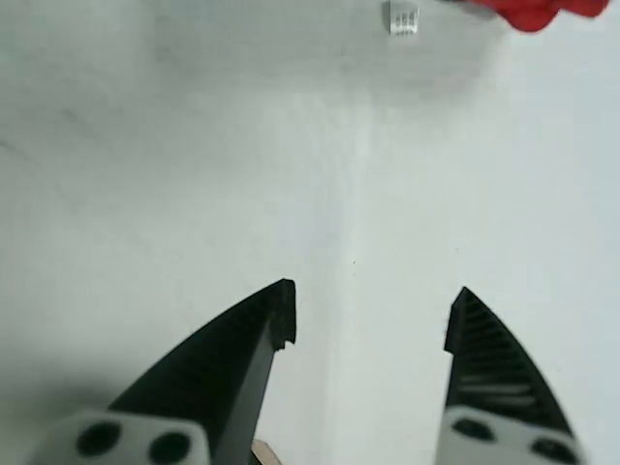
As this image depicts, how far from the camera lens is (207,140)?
0.218 metres

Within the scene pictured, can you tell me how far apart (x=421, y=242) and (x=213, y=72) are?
13.6cm

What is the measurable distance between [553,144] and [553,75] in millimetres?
34

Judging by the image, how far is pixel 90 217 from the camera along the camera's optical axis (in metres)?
0.224

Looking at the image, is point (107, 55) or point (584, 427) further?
point (584, 427)

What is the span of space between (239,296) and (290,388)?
0.061m

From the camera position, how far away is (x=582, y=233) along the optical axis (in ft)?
0.772

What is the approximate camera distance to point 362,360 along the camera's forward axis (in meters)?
0.246

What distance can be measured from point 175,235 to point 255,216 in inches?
1.66

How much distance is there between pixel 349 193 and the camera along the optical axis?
0.226 m

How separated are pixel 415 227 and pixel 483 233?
37mm

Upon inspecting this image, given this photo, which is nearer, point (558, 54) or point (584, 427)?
point (558, 54)

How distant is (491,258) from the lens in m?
0.236

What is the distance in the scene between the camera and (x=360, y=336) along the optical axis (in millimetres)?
243

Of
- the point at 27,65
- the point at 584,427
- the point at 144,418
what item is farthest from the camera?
the point at 584,427

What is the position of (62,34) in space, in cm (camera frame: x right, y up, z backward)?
(-11.3, 9.0, -20.6)

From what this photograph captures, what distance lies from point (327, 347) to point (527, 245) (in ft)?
0.395

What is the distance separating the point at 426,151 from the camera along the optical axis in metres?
0.223

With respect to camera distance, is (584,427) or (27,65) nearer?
(27,65)

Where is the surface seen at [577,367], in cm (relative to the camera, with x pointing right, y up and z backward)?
(15.7, -8.1, -25.3)

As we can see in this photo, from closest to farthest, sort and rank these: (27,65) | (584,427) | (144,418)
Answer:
(144,418)
(27,65)
(584,427)

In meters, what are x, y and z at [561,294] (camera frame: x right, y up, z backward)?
(0.141, -0.037, -0.242)

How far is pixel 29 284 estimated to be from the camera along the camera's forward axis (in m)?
0.230
